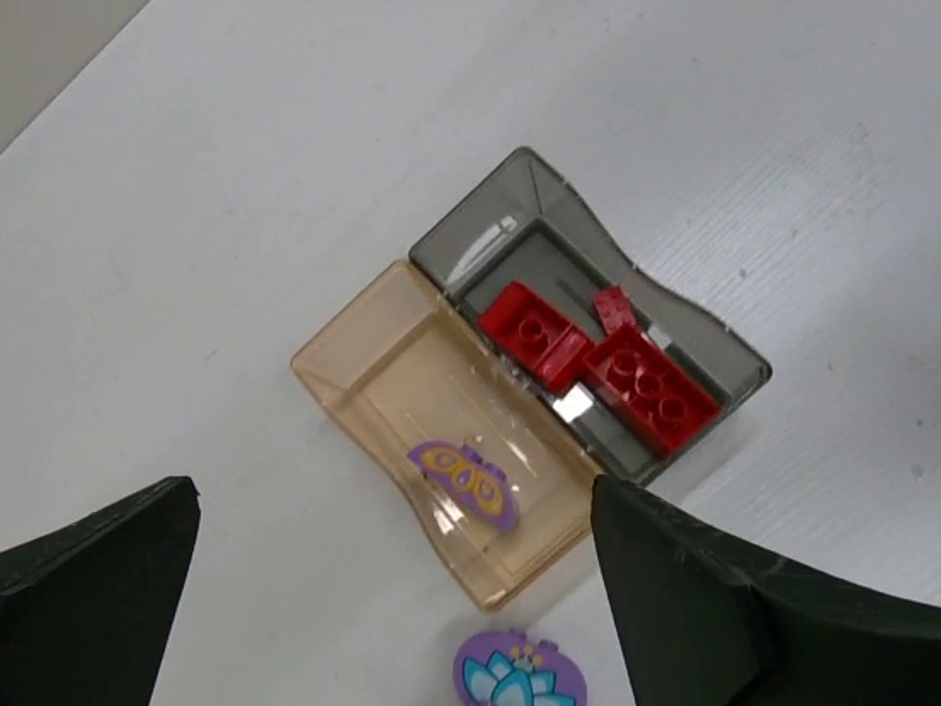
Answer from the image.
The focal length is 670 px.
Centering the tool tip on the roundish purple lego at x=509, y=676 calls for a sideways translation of 50 millimeters to the right.
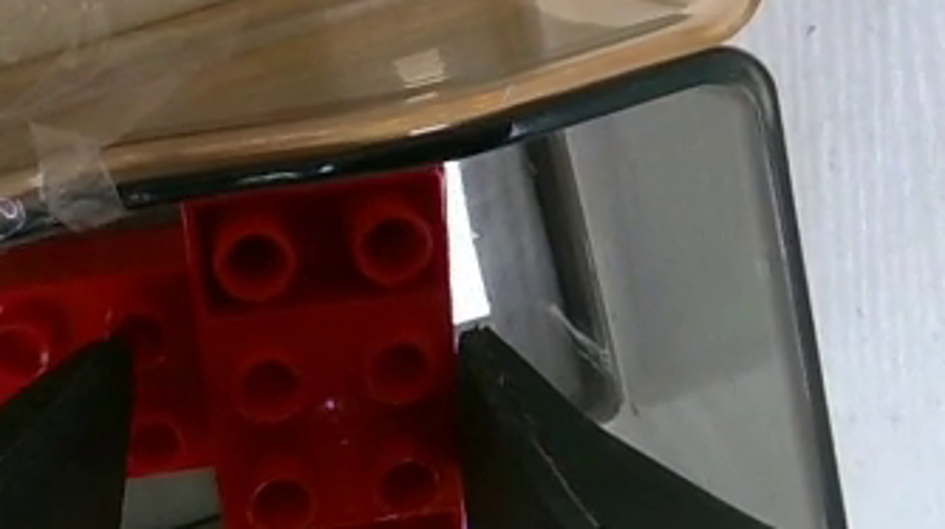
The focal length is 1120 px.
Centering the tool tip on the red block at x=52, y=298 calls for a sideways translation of 28 millimeters to the left.
